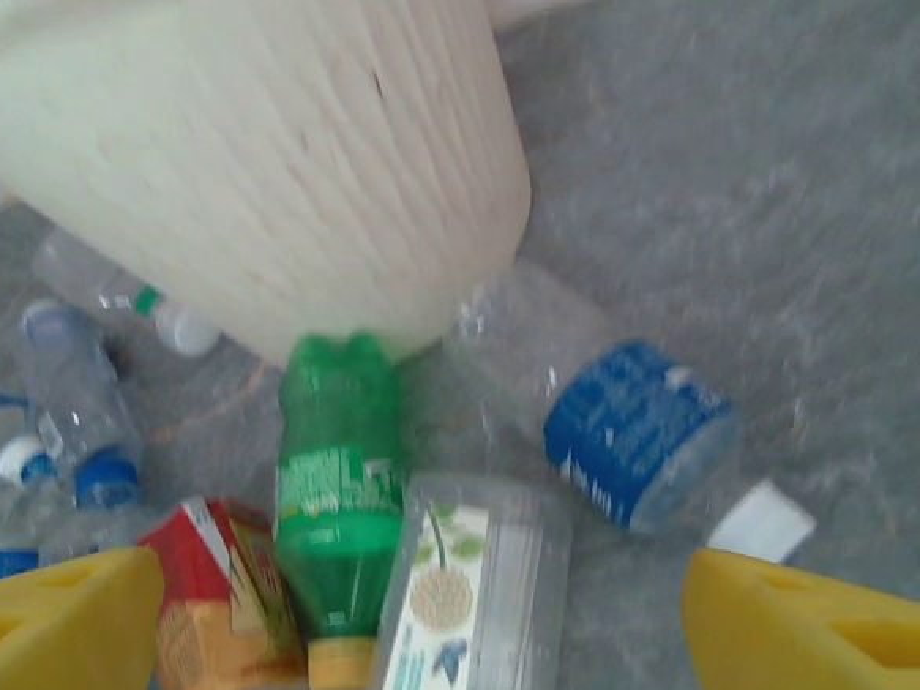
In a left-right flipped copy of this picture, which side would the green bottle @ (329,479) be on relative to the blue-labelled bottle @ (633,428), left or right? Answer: Right
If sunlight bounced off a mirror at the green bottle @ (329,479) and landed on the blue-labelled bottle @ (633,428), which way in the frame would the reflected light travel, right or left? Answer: Right
